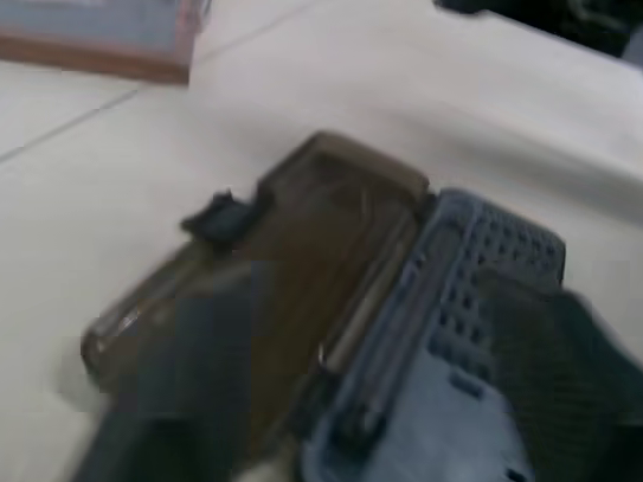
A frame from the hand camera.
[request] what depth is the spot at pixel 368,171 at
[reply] roughly 0.295 m
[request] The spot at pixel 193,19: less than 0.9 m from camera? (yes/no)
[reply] yes
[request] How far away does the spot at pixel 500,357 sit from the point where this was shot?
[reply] roughly 0.089 m
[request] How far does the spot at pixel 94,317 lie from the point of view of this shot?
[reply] roughly 0.193 m
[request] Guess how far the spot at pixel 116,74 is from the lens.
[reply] roughly 0.324 m
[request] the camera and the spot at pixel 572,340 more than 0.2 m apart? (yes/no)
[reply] no
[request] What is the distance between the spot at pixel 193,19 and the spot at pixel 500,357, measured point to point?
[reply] roughly 0.397 m
